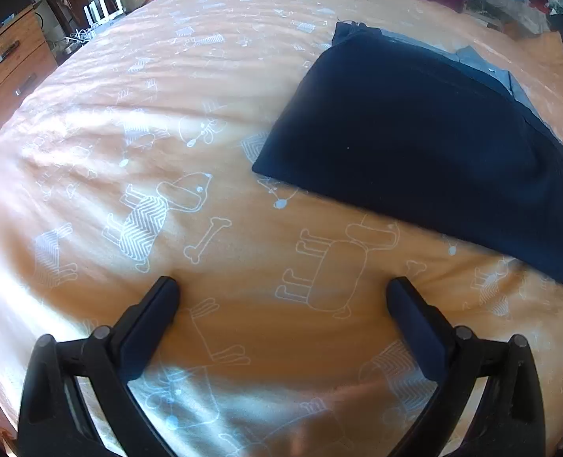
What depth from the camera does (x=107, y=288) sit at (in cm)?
11.1

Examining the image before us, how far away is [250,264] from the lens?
0.117m

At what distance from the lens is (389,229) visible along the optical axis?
123 mm

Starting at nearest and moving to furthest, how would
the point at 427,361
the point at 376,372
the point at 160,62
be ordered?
the point at 427,361, the point at 376,372, the point at 160,62

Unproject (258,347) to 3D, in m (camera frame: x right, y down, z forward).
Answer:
(-0.010, 0.054, 0.101)

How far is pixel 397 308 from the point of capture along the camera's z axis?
9.8 cm

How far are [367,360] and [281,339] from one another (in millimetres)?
42

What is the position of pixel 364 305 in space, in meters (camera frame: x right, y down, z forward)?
(0.040, 0.038, 0.109)

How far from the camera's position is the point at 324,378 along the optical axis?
0.093 metres

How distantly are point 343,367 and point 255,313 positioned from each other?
0.049 meters

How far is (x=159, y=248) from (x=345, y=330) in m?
0.104

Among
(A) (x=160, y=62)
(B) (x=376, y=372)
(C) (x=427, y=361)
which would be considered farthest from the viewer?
(A) (x=160, y=62)

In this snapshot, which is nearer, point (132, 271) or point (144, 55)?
point (132, 271)

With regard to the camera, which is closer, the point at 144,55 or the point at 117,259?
the point at 117,259

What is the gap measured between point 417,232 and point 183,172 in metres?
0.144

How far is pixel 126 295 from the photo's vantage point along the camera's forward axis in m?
0.110

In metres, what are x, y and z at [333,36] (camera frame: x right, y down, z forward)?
(0.065, -0.235, 0.225)

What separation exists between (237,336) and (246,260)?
0.037 m

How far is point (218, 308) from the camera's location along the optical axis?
10.9 centimetres

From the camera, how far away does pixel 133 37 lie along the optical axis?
282mm

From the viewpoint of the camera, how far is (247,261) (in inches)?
4.63

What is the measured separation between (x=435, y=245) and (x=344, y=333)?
72 mm

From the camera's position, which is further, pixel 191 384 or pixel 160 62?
pixel 160 62
